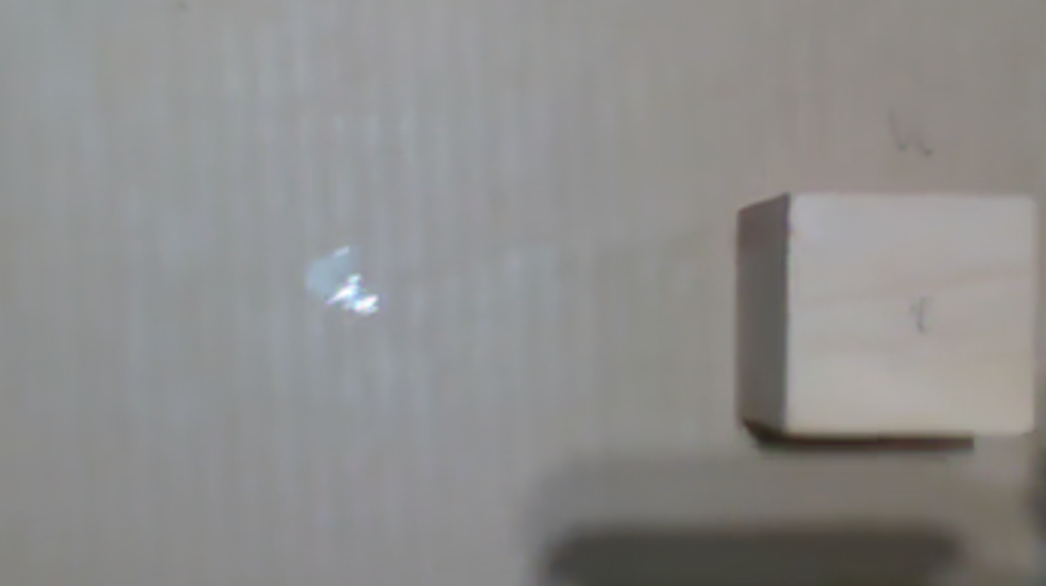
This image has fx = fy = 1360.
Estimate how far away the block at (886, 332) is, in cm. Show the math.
Physical span ≈ 4.8 cm
Edges: (886, 196), (886, 437)
Apparent span = 437 − 196 = 241 px
Depth = focal length × physical span / apparent span = 1360 × 4.8 / 241 = 27.1 cm
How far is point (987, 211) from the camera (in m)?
0.272
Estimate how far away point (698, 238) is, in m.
0.319
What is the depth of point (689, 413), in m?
0.318
